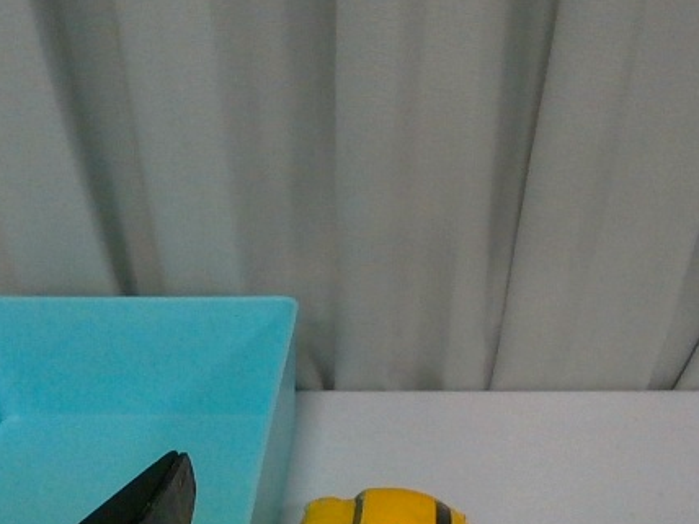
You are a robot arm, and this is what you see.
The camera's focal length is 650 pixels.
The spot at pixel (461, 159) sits 422 mm from the camera.
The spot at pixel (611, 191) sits 419 mm from the camera.
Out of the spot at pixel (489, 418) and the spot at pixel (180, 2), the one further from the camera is the spot at pixel (489, 418).
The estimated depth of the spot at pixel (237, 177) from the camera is 434 mm.
